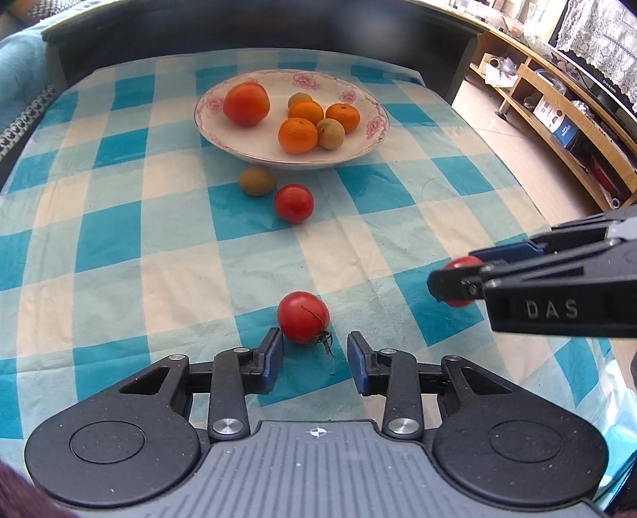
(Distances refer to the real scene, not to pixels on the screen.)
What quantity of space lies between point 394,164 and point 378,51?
0.24m

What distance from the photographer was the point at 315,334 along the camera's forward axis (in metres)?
0.16

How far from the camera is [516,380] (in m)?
0.17

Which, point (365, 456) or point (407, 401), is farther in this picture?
point (407, 401)

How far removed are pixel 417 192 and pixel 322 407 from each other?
0.20 meters

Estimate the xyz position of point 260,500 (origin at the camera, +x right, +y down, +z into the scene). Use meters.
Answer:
(-0.010, 0.040, 0.040)

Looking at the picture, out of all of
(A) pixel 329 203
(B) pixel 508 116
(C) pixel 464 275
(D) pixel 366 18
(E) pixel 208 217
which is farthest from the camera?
(B) pixel 508 116

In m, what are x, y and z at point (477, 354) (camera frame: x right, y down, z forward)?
(0.111, 0.058, 0.180)

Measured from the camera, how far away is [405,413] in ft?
0.22

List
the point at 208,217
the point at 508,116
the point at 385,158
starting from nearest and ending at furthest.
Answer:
the point at 208,217 → the point at 385,158 → the point at 508,116

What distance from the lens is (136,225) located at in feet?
0.63

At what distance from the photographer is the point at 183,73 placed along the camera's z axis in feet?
0.97

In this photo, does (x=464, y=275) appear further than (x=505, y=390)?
Yes

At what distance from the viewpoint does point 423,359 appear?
6.88 inches

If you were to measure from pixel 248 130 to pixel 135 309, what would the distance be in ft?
0.62

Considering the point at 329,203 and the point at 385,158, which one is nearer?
the point at 329,203

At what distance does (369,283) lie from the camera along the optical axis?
199 mm

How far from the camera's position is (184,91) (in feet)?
0.96

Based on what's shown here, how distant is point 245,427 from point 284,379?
9.9 centimetres

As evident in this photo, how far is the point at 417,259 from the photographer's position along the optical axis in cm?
21.5

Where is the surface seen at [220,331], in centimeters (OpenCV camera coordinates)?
(-5.7, 3.6, 16.6)

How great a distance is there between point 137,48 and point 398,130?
0.34m

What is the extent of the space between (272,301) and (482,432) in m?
0.14
